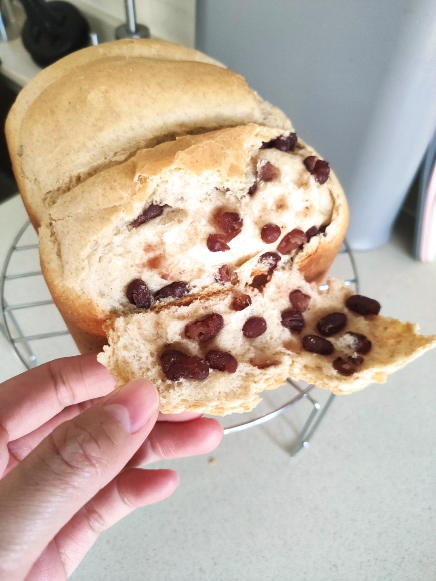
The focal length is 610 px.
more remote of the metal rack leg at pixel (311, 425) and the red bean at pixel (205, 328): The metal rack leg
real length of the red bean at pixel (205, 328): 1.3 centimetres
